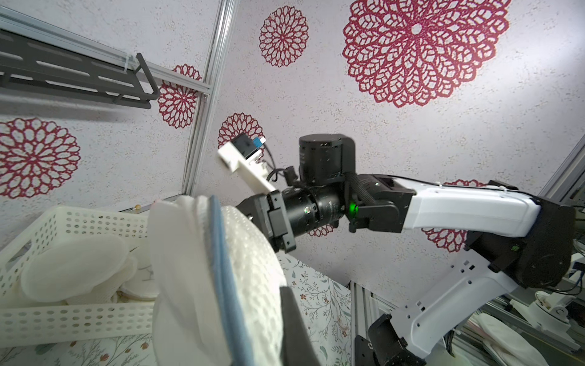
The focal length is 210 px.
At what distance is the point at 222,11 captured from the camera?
67.5cm

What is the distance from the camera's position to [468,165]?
605 mm

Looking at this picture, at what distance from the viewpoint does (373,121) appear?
64.6 centimetres

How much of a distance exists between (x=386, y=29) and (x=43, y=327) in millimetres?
944

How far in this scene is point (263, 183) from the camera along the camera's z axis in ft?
0.87

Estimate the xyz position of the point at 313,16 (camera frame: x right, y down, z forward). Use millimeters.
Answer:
(63, -478, 634)

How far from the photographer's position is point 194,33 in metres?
0.63

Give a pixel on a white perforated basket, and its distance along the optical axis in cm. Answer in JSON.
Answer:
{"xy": [78, 215], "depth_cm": 44.7}

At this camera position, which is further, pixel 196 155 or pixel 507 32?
pixel 196 155

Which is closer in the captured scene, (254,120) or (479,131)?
(479,131)

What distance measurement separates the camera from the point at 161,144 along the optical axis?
0.68 metres

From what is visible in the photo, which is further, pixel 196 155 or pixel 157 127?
pixel 196 155

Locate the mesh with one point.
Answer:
(253, 279)

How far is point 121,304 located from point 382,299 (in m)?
0.73

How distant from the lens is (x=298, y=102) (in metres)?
0.69

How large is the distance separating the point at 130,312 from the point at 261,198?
12.89 inches

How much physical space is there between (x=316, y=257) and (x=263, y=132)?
467 mm

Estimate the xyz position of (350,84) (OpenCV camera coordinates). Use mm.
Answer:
(173, -282, 645)

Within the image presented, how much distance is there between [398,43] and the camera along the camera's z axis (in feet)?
1.95
